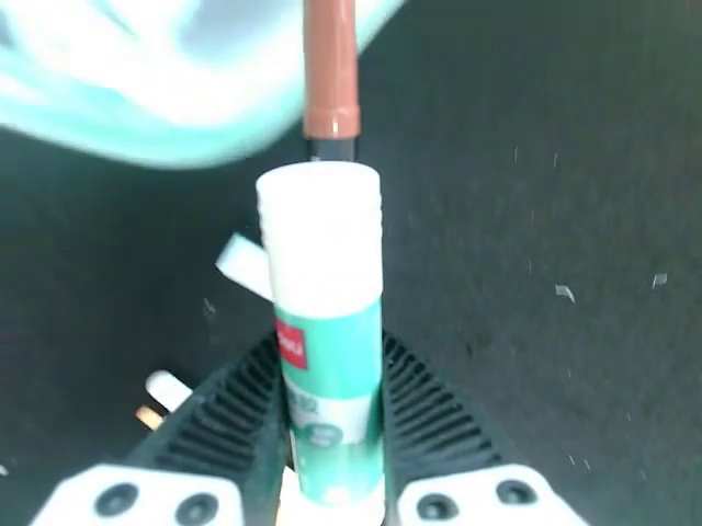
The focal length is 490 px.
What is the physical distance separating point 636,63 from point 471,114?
0.091 metres

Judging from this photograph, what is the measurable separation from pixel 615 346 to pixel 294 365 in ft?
0.645

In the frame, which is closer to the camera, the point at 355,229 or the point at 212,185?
the point at 355,229

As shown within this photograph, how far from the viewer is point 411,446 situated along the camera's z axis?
91 millimetres

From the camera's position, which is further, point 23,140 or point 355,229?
point 23,140

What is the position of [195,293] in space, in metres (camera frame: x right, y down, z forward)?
(-0.075, 0.013, 0.221)

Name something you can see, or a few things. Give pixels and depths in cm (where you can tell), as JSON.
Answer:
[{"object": "glue stick", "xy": [325, 251], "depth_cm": 9.3}, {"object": "brown pen", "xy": [330, 77]}, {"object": "pouch", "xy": [132, 77], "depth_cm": 22.0}]

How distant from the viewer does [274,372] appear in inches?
4.46

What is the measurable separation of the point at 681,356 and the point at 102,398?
0.273 metres

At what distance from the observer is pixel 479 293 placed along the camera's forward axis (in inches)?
9.30

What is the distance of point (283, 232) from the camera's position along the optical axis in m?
0.093

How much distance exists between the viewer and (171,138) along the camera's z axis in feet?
0.724

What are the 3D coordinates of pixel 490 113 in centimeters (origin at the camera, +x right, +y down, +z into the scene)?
(6.1, -7.2, 23.9)

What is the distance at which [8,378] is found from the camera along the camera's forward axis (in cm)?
21.0

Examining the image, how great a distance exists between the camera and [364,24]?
0.233 m

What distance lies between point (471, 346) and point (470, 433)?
14.5cm

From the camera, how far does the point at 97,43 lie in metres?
0.218

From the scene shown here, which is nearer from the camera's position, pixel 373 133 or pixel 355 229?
pixel 355 229
